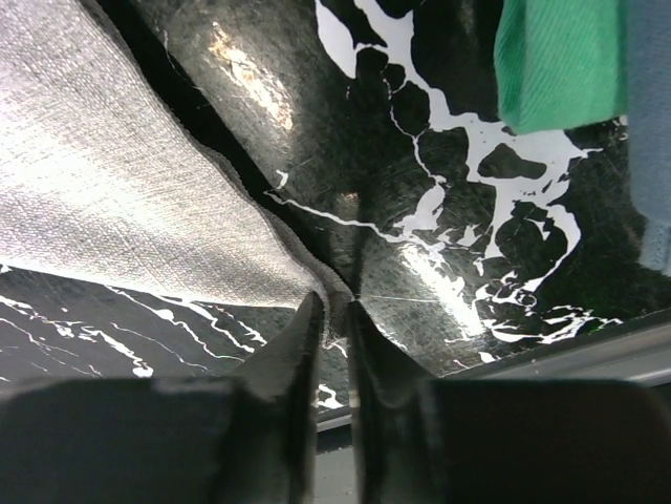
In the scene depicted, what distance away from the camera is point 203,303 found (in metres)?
0.160

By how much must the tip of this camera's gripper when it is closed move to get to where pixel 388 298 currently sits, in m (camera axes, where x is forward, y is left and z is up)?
(0.002, -0.020, 0.004)

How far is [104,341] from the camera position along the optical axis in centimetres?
18.5

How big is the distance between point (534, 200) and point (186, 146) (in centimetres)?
9.7

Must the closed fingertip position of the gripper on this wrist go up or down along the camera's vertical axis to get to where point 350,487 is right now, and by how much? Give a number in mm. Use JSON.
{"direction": "down", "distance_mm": 150}

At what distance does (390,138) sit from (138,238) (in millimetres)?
84

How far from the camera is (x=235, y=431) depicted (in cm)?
4.4

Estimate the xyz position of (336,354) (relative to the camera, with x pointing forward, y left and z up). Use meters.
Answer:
(0.180, 0.002, -0.043)

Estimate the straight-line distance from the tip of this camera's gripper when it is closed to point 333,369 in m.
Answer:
0.051

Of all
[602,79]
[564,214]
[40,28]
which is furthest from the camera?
[564,214]

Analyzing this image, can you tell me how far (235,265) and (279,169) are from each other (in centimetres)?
3.9

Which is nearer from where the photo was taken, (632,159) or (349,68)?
(632,159)

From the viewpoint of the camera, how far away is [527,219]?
0.401 feet

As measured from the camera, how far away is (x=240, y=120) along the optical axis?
0.105 m

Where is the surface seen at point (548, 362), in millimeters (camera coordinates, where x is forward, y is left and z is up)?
(191, -98, -50)

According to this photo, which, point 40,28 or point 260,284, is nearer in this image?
point 40,28

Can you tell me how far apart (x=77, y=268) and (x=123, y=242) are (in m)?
0.021

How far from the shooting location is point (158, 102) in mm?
100

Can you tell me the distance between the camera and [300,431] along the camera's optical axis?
8.6cm

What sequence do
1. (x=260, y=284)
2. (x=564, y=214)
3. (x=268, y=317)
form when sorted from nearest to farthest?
(x=564, y=214) → (x=260, y=284) → (x=268, y=317)

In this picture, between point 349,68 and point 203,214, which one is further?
point 203,214

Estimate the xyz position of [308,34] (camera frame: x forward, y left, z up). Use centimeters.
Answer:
(9.0, 0.7, 4.9)

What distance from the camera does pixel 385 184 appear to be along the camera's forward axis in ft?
0.383

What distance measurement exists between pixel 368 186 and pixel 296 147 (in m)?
0.023

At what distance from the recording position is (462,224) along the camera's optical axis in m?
0.125

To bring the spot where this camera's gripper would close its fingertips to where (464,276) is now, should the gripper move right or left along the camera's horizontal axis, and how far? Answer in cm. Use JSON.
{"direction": "right", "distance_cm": 4.5}

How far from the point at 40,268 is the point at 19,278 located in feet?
0.103
